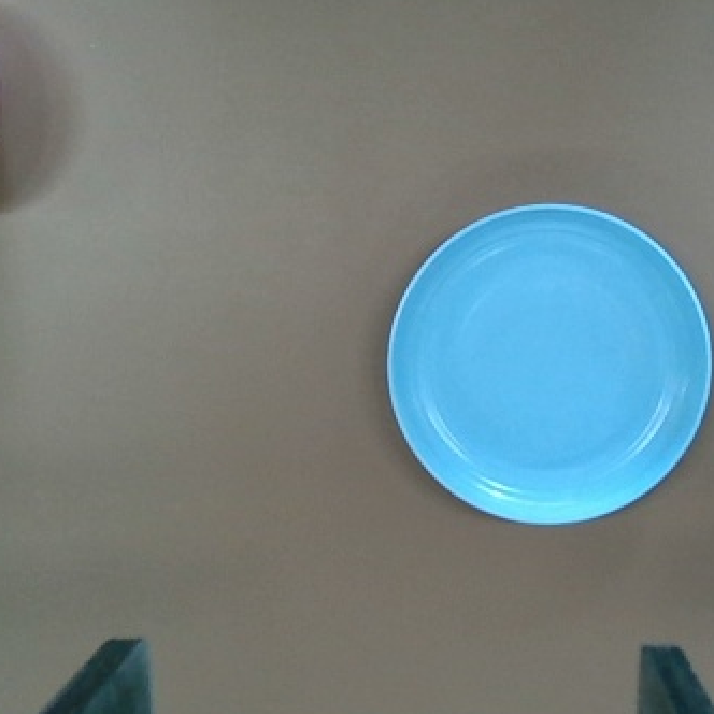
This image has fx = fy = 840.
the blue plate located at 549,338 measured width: 0.20 m
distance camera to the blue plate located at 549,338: 0.53 m
